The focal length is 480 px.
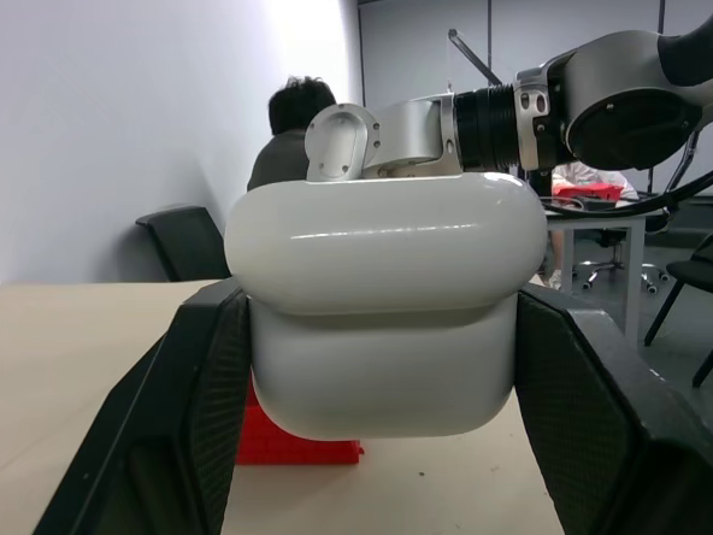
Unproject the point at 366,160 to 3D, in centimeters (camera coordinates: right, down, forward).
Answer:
(0.6, -6.8, 30.1)

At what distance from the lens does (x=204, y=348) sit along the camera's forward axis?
0.068 meters

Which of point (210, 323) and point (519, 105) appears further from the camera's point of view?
point (519, 105)

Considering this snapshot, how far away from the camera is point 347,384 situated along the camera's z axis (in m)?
0.083

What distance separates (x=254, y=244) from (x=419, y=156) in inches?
9.25

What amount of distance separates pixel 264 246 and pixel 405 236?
0.023 m

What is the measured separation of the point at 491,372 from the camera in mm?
84

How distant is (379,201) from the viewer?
0.079m

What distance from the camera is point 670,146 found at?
276 mm

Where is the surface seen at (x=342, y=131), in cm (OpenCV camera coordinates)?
(-1.0, -8.8, 30.5)

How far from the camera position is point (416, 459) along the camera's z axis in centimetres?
29.7

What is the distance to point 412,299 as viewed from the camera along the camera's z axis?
0.076 meters

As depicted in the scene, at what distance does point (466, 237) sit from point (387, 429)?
0.039m

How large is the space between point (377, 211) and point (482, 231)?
0.017m

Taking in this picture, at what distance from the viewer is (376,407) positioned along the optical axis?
0.085m

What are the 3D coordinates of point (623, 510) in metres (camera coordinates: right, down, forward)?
(0.036, 0.033, 0.064)

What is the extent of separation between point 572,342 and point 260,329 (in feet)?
0.169

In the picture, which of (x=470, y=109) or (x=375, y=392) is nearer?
(x=375, y=392)

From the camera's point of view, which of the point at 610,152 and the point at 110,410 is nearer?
the point at 110,410

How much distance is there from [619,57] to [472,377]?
0.258 metres

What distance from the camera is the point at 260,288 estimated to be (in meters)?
0.077
